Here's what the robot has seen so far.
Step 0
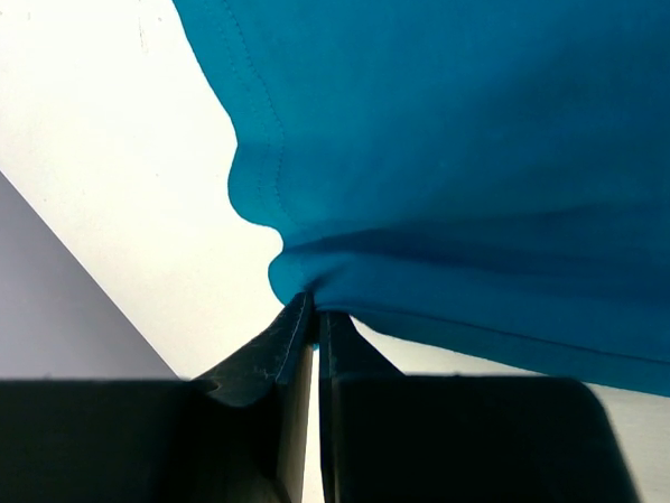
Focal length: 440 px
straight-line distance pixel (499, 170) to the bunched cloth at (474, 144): 0.009 metres
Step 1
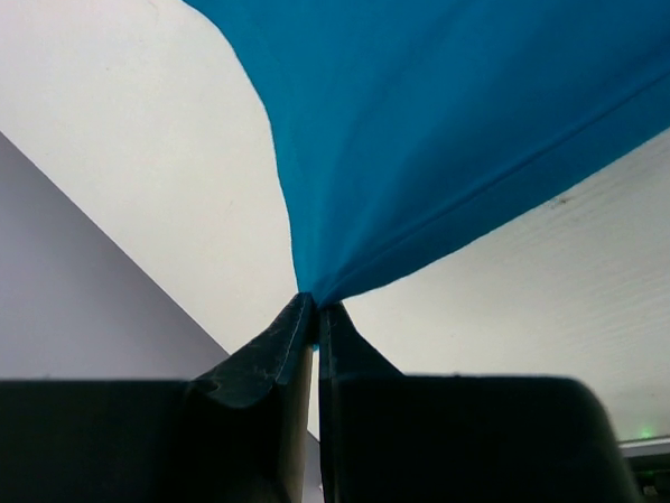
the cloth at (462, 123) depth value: 0.164 metres
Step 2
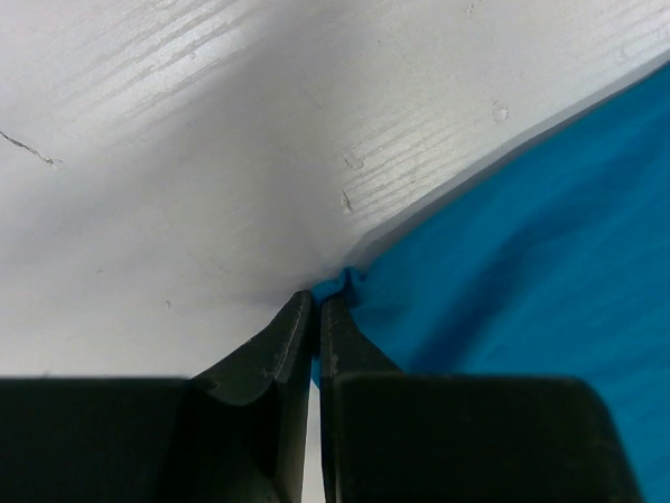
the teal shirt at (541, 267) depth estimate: 0.150 metres
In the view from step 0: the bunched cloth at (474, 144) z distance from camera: 0.111 metres
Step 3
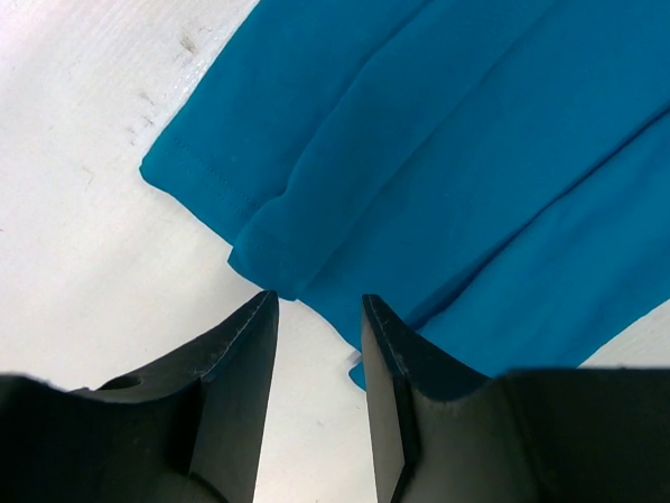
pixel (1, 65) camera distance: 0.187 metres
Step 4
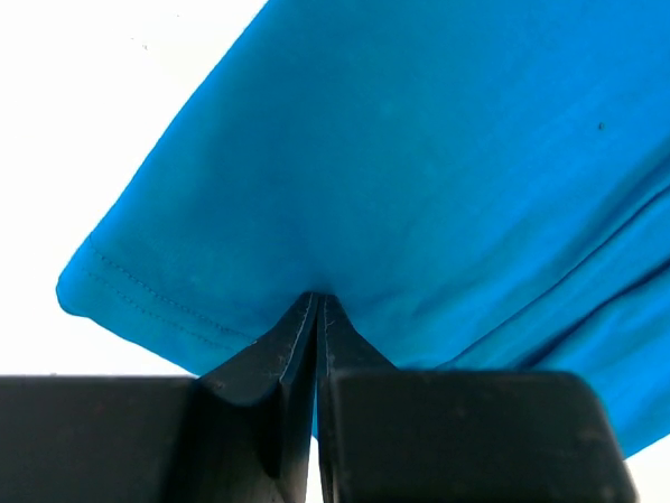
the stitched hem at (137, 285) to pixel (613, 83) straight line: 0.154 metres
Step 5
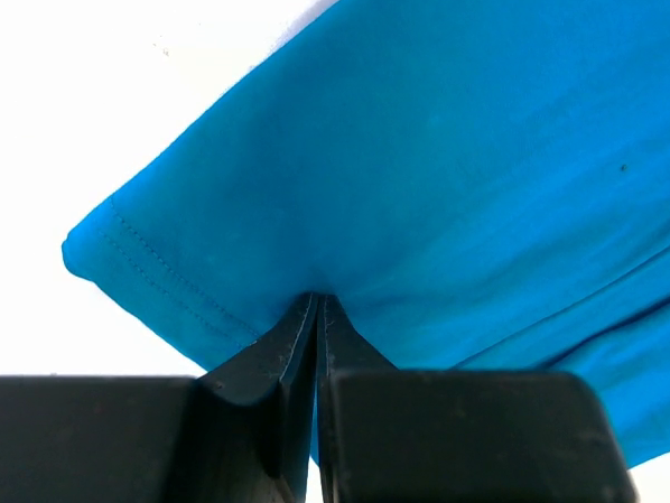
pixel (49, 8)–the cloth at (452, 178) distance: 0.113 metres
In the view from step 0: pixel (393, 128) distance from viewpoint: 0.120 metres
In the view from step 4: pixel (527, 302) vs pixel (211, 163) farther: pixel (527, 302)
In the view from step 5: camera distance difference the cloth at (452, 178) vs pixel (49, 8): 0.030 metres
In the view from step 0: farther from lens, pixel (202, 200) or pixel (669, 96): pixel (202, 200)
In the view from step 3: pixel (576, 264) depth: 0.201 metres
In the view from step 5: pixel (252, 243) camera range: 0.137 metres
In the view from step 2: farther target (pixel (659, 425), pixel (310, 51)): pixel (659, 425)
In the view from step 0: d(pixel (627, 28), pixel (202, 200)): 0.150 metres
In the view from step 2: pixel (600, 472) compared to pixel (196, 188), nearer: pixel (600, 472)
